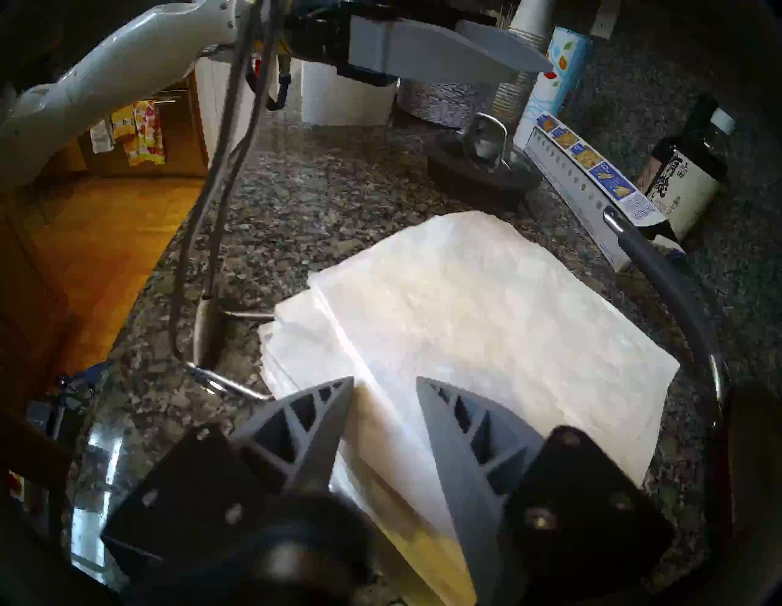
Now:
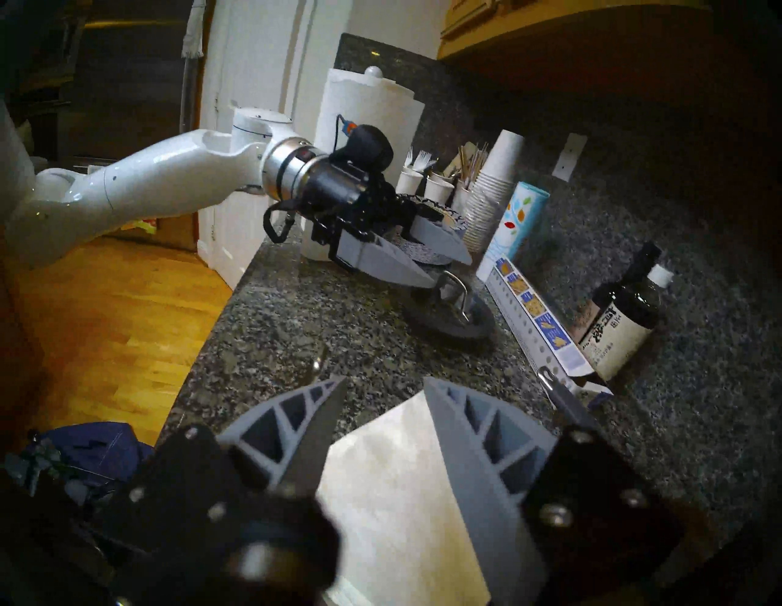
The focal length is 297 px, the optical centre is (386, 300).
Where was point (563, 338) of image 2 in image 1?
[626, 187]
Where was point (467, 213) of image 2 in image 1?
hidden
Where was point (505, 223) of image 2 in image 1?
[544, 74]
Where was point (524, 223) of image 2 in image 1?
[567, 72]
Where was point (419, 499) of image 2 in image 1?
[461, 339]
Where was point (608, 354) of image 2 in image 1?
[675, 211]
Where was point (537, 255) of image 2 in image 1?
[582, 122]
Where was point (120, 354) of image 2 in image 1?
hidden
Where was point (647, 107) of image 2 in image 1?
out of view
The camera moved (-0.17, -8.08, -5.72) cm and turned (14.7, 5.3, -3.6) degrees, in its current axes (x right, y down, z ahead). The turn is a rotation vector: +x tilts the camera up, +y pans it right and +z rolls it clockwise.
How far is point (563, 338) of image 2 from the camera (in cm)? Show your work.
Same point in image 1: (626, 187)
Lens distortion: too large to triangulate
Depth ≈ 38.3 cm
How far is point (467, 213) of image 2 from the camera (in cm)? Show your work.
Same point in image 1: hidden, so can't triangulate
Depth ≈ 74.1 cm
